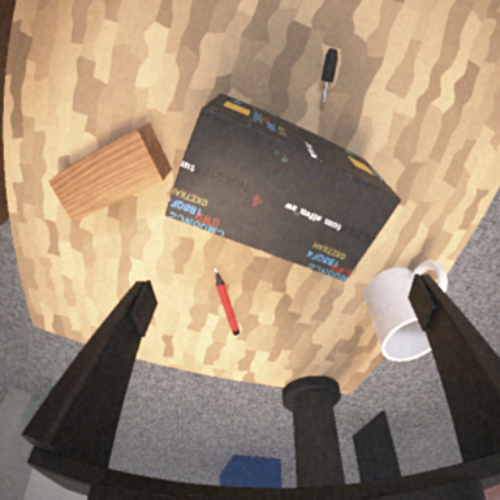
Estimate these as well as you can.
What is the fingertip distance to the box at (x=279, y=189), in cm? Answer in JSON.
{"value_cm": 8.0}
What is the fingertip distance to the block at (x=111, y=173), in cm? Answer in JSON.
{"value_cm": 18.9}
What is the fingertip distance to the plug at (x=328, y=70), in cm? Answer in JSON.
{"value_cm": 18.0}
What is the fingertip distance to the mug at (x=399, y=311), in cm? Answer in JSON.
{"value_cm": 20.0}
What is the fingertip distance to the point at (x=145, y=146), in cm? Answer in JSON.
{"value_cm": 17.0}
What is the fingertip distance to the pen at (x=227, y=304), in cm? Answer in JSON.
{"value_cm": 22.5}
